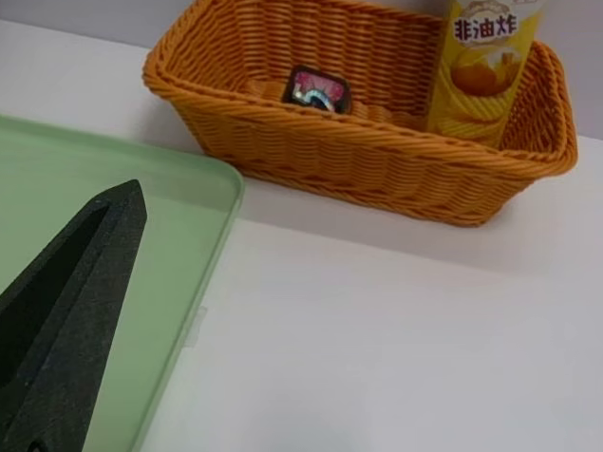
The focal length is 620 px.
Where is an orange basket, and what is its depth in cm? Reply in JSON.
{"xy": [259, 28], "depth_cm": 54.0}
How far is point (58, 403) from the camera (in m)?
0.08
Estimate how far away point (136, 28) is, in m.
0.59
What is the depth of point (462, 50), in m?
0.43
